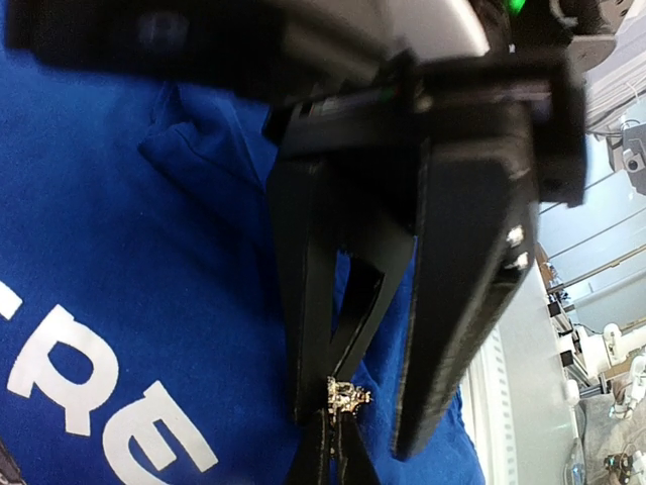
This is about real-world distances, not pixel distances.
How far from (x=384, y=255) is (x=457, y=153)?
0.056m

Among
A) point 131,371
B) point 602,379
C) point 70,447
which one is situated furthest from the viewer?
point 602,379

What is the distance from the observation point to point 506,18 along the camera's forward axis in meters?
0.094

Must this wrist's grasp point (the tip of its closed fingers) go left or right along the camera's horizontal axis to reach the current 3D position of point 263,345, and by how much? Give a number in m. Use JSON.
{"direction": "left", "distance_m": 0.024}

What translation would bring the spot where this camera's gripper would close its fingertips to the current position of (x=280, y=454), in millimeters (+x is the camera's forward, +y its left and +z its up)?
(8, 18, -16)

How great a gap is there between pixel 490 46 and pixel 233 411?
14.0cm

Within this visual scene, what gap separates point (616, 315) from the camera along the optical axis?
10.412 feet

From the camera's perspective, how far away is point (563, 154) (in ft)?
0.236

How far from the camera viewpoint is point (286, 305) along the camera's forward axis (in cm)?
9.4

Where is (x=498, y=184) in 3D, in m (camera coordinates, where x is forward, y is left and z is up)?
(0.060, -0.033, 0.013)

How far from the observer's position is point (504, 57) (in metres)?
0.068

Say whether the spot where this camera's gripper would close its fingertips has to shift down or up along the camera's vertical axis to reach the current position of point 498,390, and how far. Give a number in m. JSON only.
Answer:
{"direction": "down", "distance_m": 0.069}

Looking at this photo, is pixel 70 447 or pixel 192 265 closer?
pixel 70 447

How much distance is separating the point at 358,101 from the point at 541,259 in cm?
364.6

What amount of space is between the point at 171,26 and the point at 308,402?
0.326 feet

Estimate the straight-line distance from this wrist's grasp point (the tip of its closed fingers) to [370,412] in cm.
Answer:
4.2

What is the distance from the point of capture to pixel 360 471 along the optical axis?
0.201 ft

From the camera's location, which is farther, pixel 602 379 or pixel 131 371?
pixel 602 379

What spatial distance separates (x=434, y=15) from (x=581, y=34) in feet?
0.329

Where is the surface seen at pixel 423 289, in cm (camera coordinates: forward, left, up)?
(6.8, -1.9, -0.8)

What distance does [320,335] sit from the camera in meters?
0.095

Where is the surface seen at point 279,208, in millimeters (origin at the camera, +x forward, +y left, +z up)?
(97, 14, 12)

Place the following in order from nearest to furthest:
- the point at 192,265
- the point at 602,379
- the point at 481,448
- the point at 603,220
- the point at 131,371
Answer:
the point at 131,371
the point at 192,265
the point at 481,448
the point at 602,379
the point at 603,220

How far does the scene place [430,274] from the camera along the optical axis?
0.068m

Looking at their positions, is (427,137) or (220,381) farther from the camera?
(220,381)

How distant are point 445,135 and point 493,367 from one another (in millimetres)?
262

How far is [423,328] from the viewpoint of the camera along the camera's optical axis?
0.225ft
